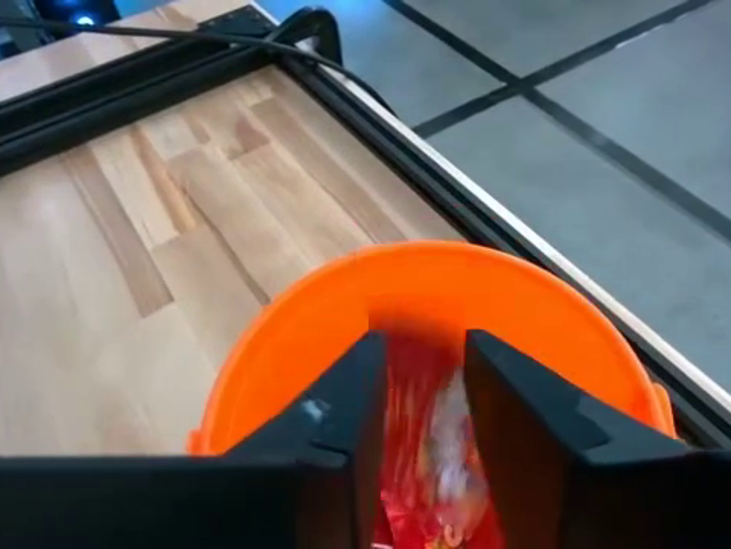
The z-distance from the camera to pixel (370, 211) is 0.37 metres.
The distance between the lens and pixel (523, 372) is 0.08 metres.
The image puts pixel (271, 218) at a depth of 0.37 metres.
